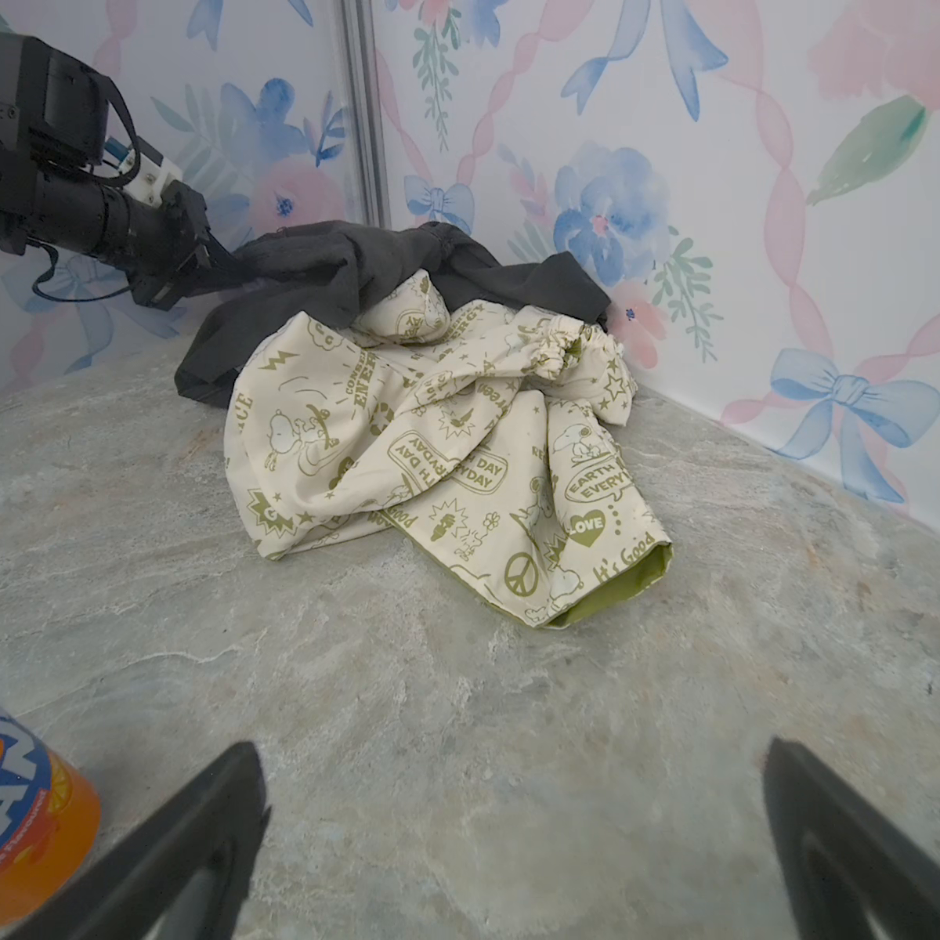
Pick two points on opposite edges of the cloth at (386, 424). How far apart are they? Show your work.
True size ≈ 30.7 cm
Edges: (235, 386), (636, 488)
Apparent size = √((636 − 235)² + (488 − 386)²) = 414 px
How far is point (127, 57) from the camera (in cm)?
53.7
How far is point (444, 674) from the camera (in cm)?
35.9
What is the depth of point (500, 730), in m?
0.336
